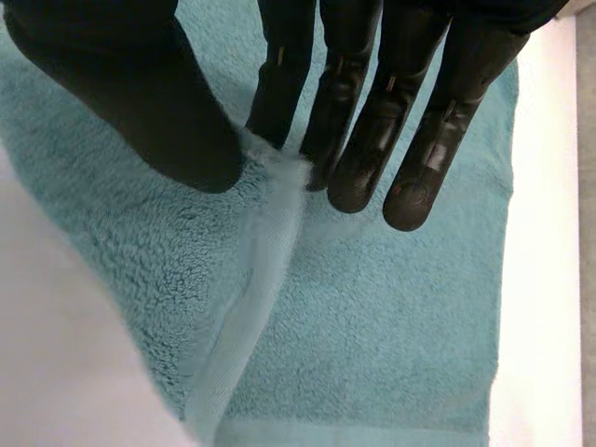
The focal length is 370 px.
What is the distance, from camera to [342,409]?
8.12 inches

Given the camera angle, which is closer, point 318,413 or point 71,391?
point 71,391

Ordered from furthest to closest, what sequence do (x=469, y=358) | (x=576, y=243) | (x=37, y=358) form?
(x=576, y=243) → (x=469, y=358) → (x=37, y=358)

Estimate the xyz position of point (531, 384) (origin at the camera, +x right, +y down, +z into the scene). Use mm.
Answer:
(262, 181, 402)

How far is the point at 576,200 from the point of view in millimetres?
572

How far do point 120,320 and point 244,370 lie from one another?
0.210 feet

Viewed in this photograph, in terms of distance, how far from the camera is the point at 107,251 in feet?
0.518

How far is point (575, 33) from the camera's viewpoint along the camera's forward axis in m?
0.652

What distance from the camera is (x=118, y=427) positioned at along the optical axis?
5.99 inches

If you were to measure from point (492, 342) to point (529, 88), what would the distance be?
34.6cm

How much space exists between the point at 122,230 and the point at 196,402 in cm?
8.8

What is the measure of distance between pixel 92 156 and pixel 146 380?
0.101m

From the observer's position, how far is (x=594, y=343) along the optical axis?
20.26 inches

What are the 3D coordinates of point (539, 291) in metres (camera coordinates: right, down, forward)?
(0.296, 0.085, 0.438)

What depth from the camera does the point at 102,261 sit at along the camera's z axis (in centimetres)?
15.7

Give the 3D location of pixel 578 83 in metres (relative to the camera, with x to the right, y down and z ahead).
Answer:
(0.491, -0.237, 0.628)

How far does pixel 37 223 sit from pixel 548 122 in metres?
0.605

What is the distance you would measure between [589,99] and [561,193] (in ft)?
0.708

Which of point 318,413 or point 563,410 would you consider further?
point 563,410

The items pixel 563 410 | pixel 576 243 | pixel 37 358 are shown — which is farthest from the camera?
pixel 576 243

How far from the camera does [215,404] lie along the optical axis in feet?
0.580

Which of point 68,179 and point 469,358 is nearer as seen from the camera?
point 68,179

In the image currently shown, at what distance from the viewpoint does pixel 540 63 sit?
1.698ft
